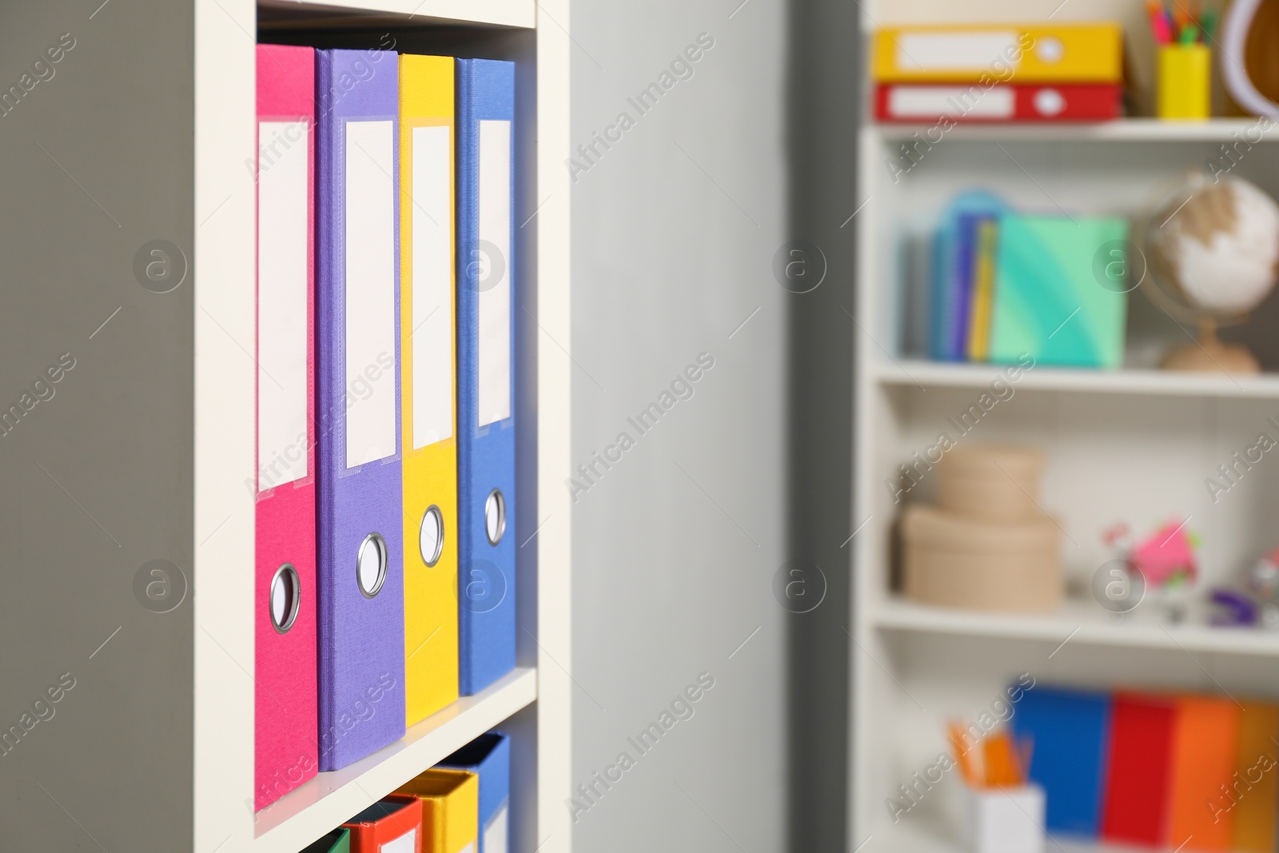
(1) How long is the blue binder at x=488, y=366, as best you can tell in m?
Solution: About 0.337 metres
(2) Find the bigger object: the pink binder at x=283, y=418 or the red binder box at x=995, y=101.
Solution: The pink binder
(3) Check whether the teal notebook at x=1058, y=292 measures more than 0.4 metres from side to side. (Y/N)
Solution: N
(4) I need the length of the yellow binder at x=430, y=388. (in m)
Solution: About 0.331 metres
(5) Which one is more in the foreground, the teal notebook at x=1058, y=292 or the yellow binder at x=430, y=388?
Solution: The yellow binder
